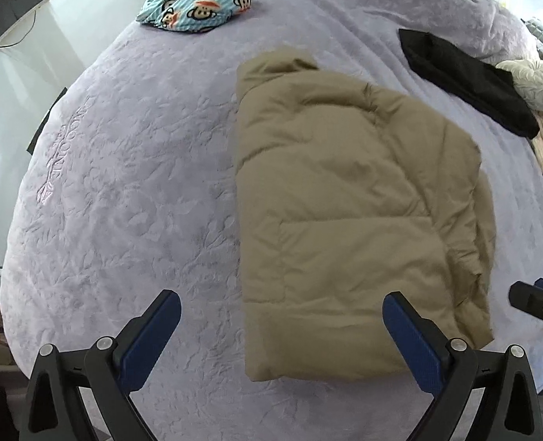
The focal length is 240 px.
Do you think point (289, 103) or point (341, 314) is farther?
point (289, 103)

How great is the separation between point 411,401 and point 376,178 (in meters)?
0.291

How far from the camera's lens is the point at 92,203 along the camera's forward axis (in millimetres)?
317

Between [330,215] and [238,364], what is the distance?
199mm

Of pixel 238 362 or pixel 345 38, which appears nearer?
pixel 238 362

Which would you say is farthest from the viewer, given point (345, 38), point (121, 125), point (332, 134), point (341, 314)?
point (345, 38)

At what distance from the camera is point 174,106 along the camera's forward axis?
1.255ft

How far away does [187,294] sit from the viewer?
0.275 m

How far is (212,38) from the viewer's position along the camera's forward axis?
0.483 metres

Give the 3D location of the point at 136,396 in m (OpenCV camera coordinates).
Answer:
(-0.181, 0.231, 0.218)

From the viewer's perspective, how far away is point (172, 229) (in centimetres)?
30.5

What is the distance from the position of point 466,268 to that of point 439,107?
43.0 centimetres

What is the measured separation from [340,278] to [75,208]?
416 millimetres

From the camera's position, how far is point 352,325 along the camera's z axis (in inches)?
6.73

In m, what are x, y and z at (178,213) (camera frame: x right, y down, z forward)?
(-0.127, -0.010, 0.313)

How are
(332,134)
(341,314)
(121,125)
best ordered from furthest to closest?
(121,125) → (332,134) → (341,314)

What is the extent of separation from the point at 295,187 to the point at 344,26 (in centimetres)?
64.0

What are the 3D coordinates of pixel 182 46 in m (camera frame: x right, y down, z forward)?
(-0.233, -0.450, 0.473)

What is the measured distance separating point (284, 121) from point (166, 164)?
204 millimetres

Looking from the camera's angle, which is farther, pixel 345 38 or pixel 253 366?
pixel 345 38

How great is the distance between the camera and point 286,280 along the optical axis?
0.187 meters

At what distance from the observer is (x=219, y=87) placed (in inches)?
15.63

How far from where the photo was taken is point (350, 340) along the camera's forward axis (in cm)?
16.7
